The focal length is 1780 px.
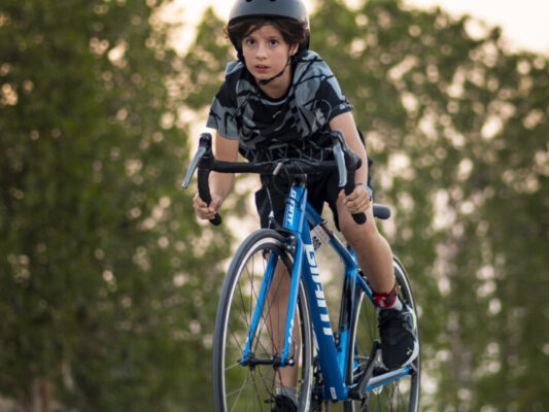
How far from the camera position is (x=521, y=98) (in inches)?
1989

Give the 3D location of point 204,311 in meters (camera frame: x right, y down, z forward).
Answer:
(-1.52, 2.29, 38.47)

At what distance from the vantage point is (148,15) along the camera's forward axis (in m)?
37.2

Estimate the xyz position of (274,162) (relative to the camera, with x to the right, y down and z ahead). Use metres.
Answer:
(0.00, -0.17, 6.84)

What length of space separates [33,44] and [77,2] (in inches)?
104

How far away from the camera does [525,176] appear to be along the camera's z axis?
171 feet

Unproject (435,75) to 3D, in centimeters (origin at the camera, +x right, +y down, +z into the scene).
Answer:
(441, -357, 4871)

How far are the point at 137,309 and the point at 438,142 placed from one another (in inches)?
614

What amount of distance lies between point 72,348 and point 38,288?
1240 mm

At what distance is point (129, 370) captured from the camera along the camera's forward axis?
32.3 metres

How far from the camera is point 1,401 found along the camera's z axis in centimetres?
3307

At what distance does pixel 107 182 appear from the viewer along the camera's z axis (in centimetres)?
3207

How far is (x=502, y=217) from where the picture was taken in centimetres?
5074

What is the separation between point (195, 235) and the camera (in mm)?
38251

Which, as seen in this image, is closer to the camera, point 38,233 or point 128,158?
point 38,233

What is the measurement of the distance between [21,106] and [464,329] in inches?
916

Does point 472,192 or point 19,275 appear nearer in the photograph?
point 19,275

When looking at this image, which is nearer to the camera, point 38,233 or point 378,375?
point 378,375

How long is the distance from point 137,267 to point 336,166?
2736 cm

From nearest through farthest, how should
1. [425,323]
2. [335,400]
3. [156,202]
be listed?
1. [335,400]
2. [156,202]
3. [425,323]

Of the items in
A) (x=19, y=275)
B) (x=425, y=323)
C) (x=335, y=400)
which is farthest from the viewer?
(x=425, y=323)

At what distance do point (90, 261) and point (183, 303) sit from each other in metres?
7.30

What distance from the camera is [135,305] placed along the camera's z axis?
34409 mm
